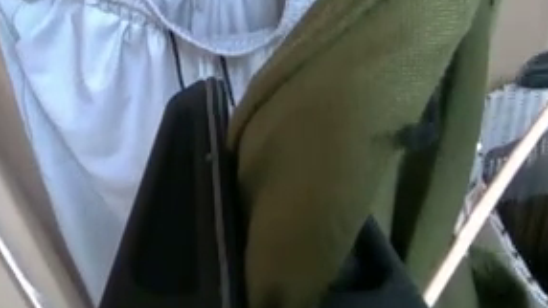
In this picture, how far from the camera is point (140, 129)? ~28.0in
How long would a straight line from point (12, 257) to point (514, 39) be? ~42.7in
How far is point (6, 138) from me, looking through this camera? ~29.9in
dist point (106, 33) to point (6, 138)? ~9.5in
